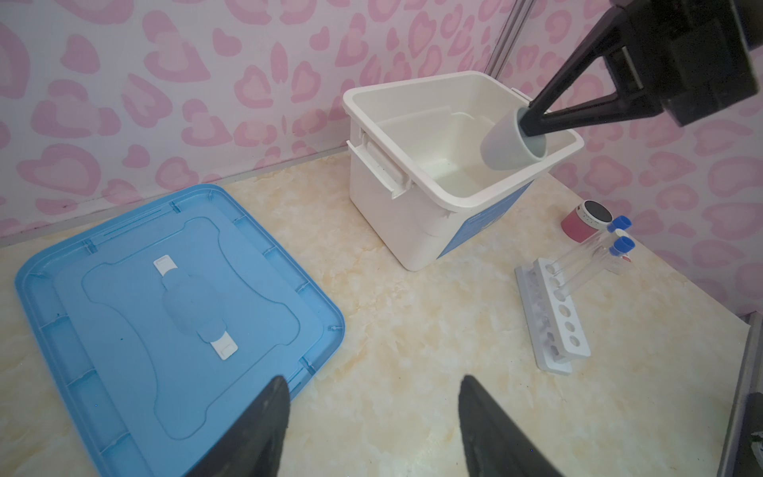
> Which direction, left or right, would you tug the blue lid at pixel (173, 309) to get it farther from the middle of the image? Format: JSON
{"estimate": "left"}
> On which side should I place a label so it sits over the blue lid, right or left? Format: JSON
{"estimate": "left"}
